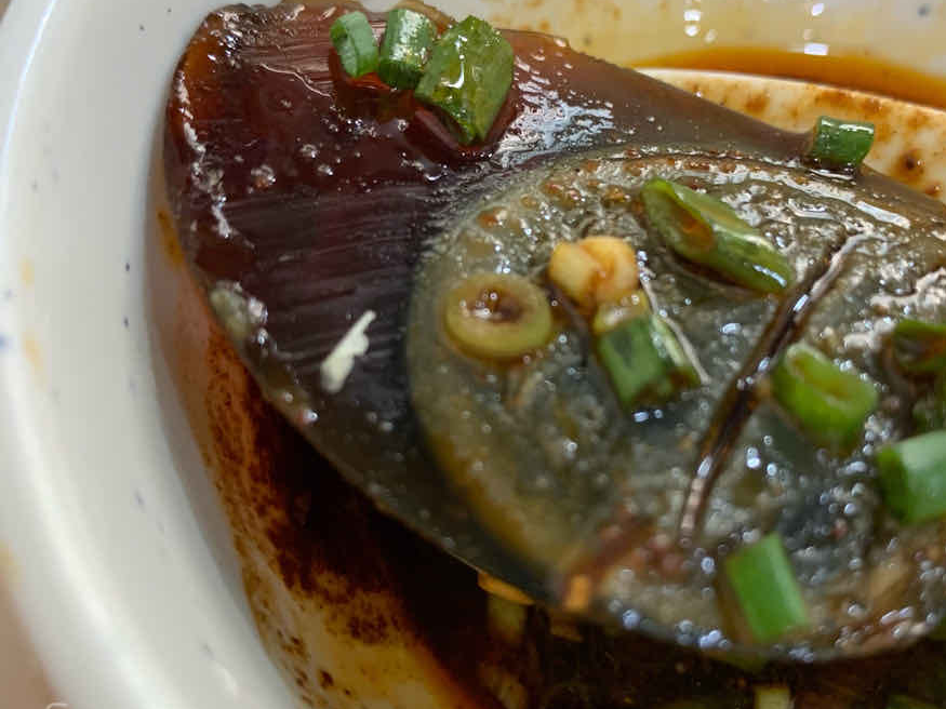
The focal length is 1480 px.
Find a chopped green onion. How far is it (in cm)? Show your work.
Location: (714, 236)
Edges: (642, 188), (788, 284)
Span in pixels = sqrt((788 - 642)**2 + (284 - 188)**2) = 175 px
Physical span ~ 1.1 cm
Depth = focal length * physical span / span in pixels = 1480 * 1.1 / 175 = 9.3 cm
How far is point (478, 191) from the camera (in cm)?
9.9
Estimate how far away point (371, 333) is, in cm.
9.4
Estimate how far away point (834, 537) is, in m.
0.089
